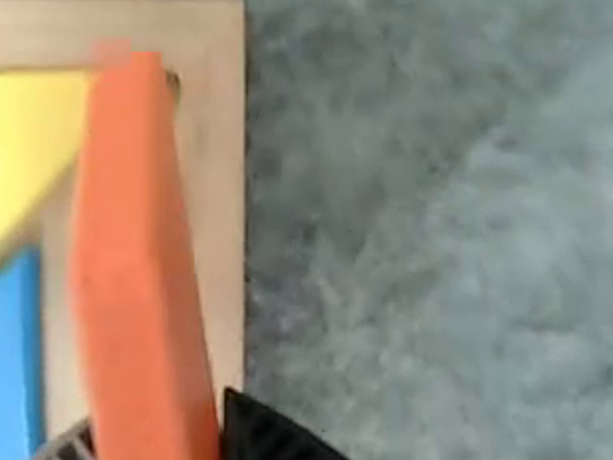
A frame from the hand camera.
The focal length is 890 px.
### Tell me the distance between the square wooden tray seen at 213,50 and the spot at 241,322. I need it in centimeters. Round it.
The distance is about 4 centimeters.

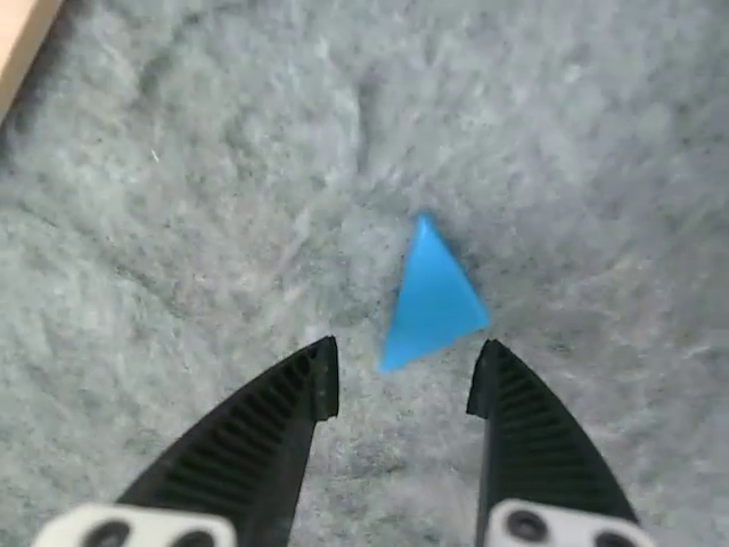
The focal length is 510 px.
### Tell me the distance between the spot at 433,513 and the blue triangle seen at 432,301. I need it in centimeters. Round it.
The distance is about 8 centimeters.

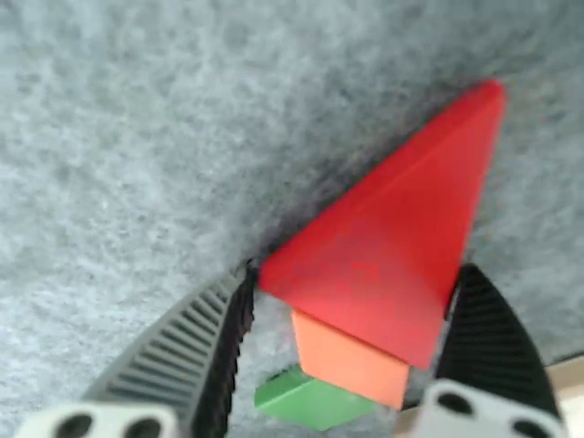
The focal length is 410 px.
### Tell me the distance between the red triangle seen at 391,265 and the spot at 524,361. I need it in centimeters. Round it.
The distance is about 4 centimeters.

